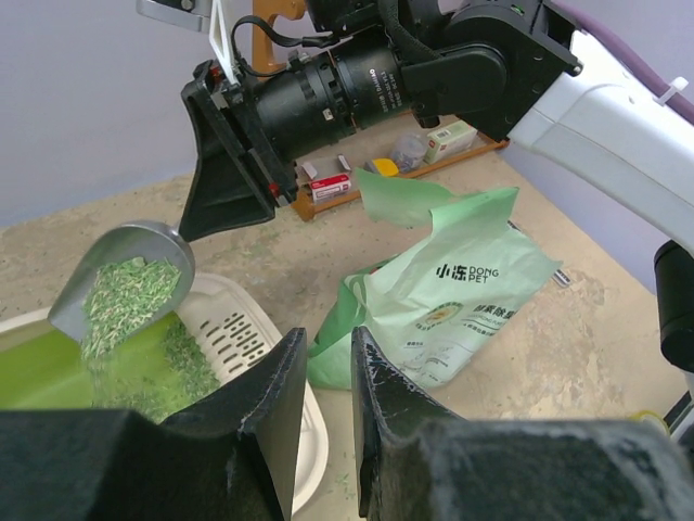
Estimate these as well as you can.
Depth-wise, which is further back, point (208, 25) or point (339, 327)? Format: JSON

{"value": "point (339, 327)"}

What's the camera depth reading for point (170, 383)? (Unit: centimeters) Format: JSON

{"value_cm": 49.0}

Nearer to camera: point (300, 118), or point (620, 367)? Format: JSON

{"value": "point (300, 118)"}

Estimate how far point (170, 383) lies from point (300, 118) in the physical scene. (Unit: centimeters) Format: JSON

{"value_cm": 36.7}

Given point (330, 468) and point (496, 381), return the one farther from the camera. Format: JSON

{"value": "point (496, 381)"}

